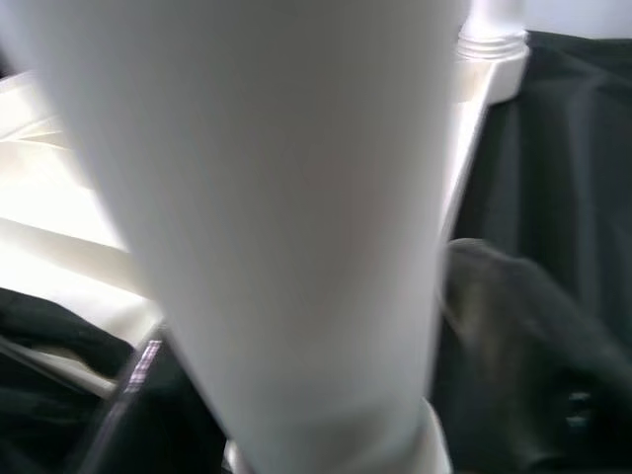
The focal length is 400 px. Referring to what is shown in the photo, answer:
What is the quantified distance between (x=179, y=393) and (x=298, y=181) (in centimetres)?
3.9

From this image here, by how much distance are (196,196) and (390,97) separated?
2.8 centimetres

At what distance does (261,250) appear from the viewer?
0.181 feet

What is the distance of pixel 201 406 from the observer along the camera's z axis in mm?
63

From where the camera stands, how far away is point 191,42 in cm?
4.2

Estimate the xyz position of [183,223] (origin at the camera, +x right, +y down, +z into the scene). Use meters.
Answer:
(-0.018, -0.001, 0.054)

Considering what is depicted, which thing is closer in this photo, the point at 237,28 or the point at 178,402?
the point at 237,28

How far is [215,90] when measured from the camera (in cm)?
4.5

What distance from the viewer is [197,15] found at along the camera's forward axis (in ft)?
0.131

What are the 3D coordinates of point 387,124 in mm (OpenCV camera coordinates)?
(9, -13, 49)

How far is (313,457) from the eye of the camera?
0.062 metres

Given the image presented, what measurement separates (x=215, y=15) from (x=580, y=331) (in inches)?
2.65

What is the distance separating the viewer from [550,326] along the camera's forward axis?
0.062 meters

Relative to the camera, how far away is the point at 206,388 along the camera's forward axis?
0.205 feet

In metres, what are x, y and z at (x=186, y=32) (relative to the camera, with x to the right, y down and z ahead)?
(-0.014, -0.021, 0.041)

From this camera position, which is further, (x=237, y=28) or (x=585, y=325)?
(x=585, y=325)

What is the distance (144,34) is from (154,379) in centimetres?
4.9

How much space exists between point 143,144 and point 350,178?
0.086ft

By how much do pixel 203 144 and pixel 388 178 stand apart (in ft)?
0.079

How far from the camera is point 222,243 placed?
0.055 m
